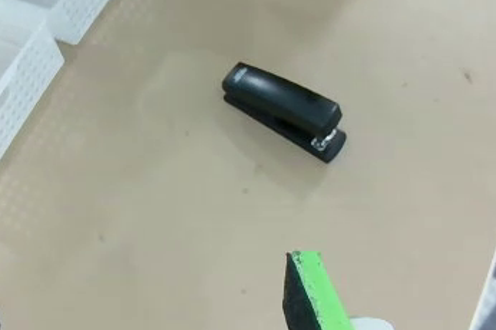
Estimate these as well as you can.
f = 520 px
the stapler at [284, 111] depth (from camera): 42.8 centimeters
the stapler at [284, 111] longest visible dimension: 11.9 centimeters
